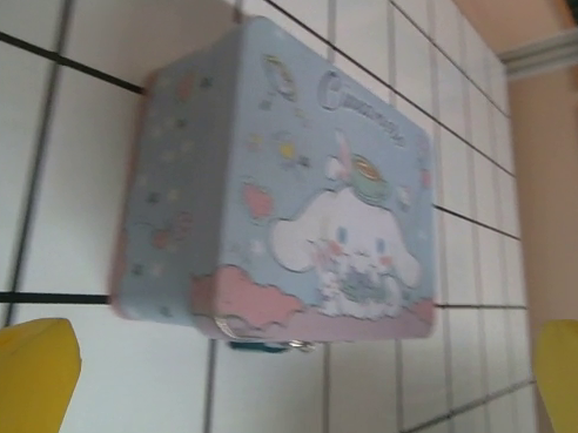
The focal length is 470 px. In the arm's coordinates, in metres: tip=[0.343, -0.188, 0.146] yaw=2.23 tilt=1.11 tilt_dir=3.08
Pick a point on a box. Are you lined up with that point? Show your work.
Box: at (291, 182)
Where the gripper would land if lowered straight down: (19, 322)
Error right in the image ≈ 0.065 m
Error up in the image ≈ 0.057 m
Image right, in the arm's axes = (cos(yaw), sin(yaw)) = (cos(2.23), sin(2.23)) = (-0.612, 0.790)
Image up, in the arm's axes = (-sin(yaw), cos(yaw)) = (-0.790, -0.612)
Move = error right · image right + error up · image up = 0.065 · (-0.612, 0.790) + 0.057 · (-0.790, -0.612) = (-0.085, 0.016) m
Goal = tip + move = (0.343, -0.188) + (-0.085, 0.016) = (0.258, -0.172) m
Length of the move = √((-0.085)² + 0.016²) = 0.086 m
Lined up (within 0.02 m)? 0.086 ≥ 0.02, so no
